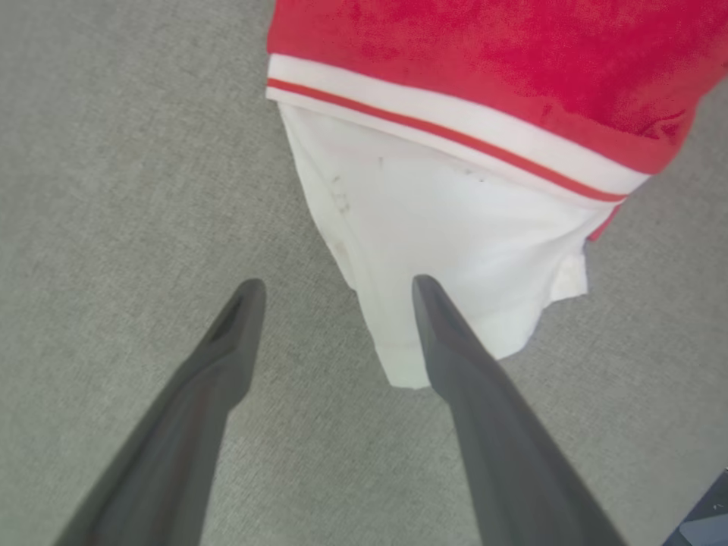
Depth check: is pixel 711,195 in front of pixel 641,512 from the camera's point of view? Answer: yep
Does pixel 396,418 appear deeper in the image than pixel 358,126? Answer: yep
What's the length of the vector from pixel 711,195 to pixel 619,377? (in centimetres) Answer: 9.0 centimeters
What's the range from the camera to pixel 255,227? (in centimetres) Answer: 16.5 centimeters
